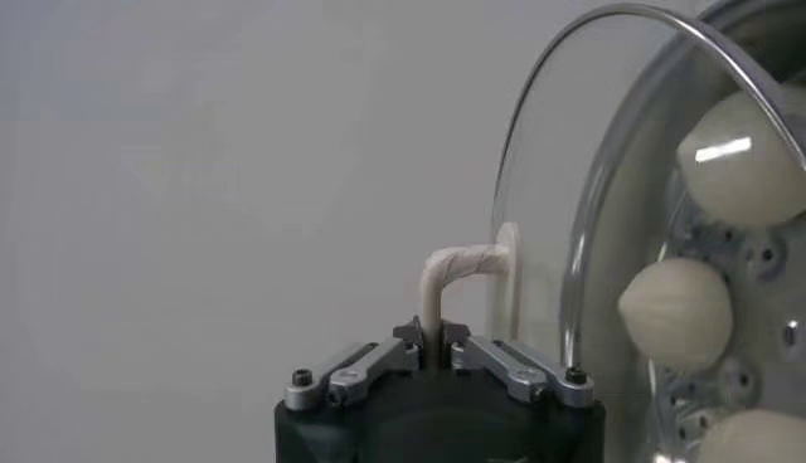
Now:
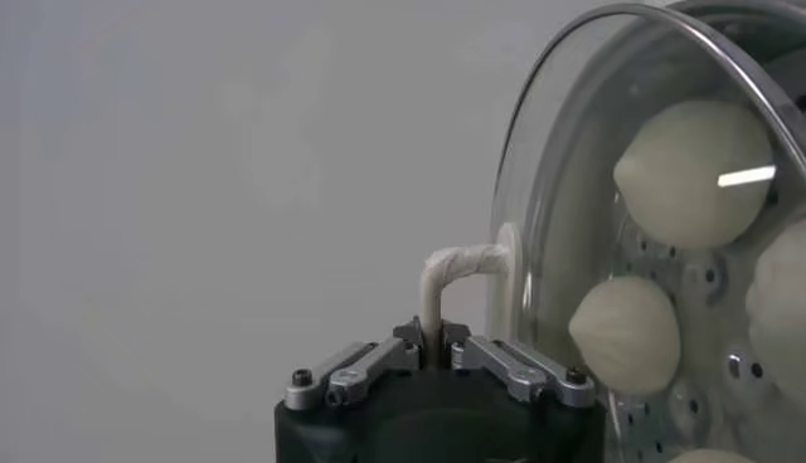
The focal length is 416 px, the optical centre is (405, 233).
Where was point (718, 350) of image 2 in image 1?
[773, 325]
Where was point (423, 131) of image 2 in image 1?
[473, 126]
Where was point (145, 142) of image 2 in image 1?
[211, 120]
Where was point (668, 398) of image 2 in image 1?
[716, 374]
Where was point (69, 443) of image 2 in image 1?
[120, 395]
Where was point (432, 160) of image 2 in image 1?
[480, 154]
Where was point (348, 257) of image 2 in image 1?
[392, 241]
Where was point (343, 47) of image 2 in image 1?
[402, 41]
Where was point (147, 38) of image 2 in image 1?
[221, 24]
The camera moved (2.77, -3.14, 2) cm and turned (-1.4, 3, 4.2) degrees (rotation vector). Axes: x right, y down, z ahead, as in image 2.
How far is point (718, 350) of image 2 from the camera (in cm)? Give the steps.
Same point in image 1: (773, 325)
Lens distortion: small
Without the rotation = (773, 325) rotated by (1.4, -3, -4.2) degrees = (739, 286)
Disparity in y = 286 − 350 = -64 px
Pixels from centre = 286 − 233 = 53 px
Depth = (focal length × move down − pixels from centre × move ahead) / disparity = (416 × (-3.14) − 53 × 2) / (-64) = (-1306.24 − 106) / (-64) = -1412.24 / (-64) = 22.1 cm
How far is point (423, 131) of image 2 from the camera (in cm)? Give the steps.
Same point in image 1: (473, 126)
Lens distortion: small
Without the rotation = (473, 126) rotated by (1.4, -3, -4.2) degrees = (443, 112)
Disparity in x = 443 − 423 = 20 px
Pixels from centre = 443 − 405 = 38 px
Depth = (focal length × move right − pixels from centre × move ahead) / disparity = (416 × 2.77 − 38 × 2) / 20 = (1152.32 − 76) / 20 = 1076.32 / 20 = 53.8 cm
